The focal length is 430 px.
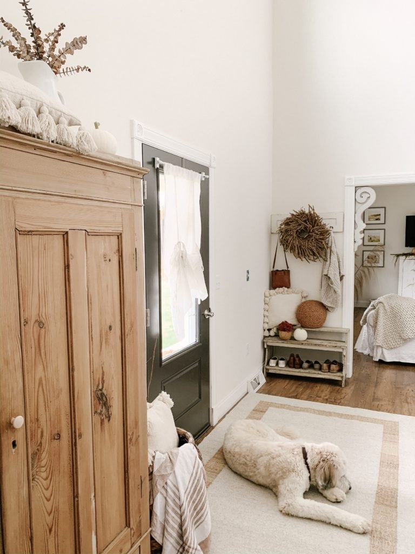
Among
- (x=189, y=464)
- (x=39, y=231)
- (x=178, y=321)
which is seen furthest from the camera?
(x=178, y=321)

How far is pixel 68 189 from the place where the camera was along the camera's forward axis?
1.26 meters

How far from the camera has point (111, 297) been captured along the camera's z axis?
1.45 m

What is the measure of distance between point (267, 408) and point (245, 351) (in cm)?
60

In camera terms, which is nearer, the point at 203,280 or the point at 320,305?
the point at 203,280

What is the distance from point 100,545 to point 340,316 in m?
3.78

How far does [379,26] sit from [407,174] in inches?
60.5

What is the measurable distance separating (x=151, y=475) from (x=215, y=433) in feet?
4.65

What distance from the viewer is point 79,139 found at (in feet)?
4.06

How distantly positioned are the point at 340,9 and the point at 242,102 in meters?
1.76

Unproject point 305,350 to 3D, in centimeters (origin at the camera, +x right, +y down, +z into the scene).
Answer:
(112, 83, 490)

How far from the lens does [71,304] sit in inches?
50.6

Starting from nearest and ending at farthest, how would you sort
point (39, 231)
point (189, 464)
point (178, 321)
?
point (39, 231) < point (189, 464) < point (178, 321)

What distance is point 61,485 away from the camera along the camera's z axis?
4.23 ft

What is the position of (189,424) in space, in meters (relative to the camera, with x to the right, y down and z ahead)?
(-0.13, 1.04, 3.04)

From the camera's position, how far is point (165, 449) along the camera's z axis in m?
2.12

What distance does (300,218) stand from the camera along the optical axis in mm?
4648

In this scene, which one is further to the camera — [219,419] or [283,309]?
[283,309]

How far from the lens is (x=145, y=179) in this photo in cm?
245

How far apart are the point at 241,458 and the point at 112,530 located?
125cm

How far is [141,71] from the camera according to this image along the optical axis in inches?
95.2

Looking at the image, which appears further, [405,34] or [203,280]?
[405,34]

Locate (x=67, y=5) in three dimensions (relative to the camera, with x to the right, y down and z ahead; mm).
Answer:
(-606, -1177, 1867)
